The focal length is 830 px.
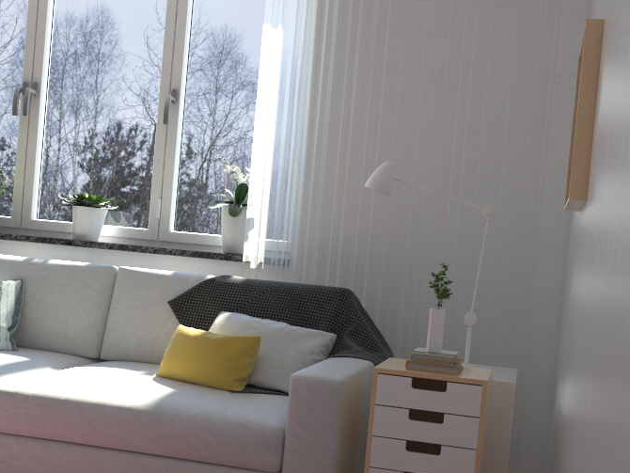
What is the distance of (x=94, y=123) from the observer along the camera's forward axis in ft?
14.2

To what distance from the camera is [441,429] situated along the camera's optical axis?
247 cm

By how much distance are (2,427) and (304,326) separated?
1157mm

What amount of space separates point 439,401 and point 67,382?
4.28 feet

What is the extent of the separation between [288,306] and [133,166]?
1.35 metres

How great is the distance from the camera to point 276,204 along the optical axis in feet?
12.2

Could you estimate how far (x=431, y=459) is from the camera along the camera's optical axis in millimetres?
2472

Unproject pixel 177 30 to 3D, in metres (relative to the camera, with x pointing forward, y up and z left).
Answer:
(4.19, 1.01, 0.67)

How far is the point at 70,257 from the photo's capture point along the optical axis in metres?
4.05

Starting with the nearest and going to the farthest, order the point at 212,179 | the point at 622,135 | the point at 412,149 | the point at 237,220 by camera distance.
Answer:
the point at 622,135
the point at 412,149
the point at 237,220
the point at 212,179

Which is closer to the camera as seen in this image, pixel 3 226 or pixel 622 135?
pixel 622 135

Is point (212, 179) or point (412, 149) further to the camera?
point (212, 179)

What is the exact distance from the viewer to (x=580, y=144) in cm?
239

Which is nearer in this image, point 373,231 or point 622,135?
point 622,135

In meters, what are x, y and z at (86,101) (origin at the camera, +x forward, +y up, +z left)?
(4.34, 0.68, 1.15)

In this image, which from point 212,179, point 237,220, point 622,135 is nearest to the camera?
point 622,135

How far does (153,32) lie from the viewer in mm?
4262

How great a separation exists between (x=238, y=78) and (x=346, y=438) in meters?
2.11

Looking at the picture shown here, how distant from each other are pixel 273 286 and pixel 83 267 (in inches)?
34.1

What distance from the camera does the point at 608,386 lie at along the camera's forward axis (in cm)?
124

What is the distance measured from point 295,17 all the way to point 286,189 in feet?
2.50

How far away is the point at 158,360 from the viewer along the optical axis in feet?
11.4

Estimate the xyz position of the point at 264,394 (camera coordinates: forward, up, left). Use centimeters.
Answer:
(293, -56, 18)
